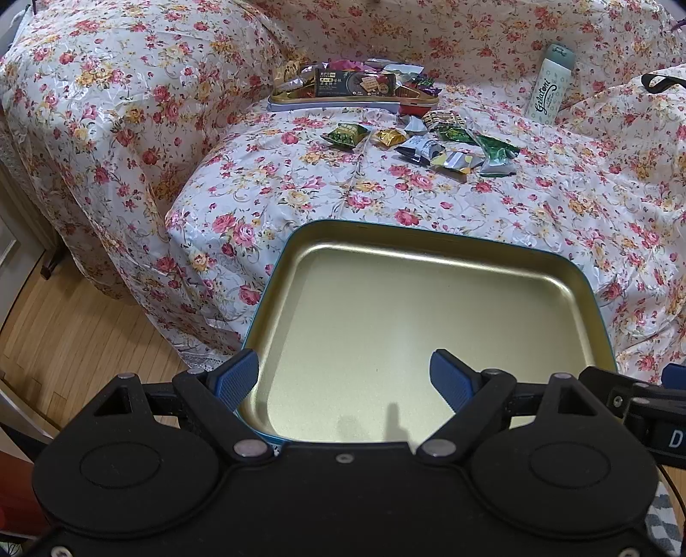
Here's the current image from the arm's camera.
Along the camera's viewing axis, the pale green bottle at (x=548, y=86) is 459 mm out.
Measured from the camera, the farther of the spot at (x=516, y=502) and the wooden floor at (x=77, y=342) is the wooden floor at (x=77, y=342).
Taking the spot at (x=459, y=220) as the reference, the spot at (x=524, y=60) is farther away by 153 mm.
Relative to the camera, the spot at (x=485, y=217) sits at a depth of 335 mm.
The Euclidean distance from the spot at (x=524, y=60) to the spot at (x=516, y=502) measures 762 mm.
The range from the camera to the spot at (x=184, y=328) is 522 mm.
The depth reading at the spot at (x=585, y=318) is 256 mm.
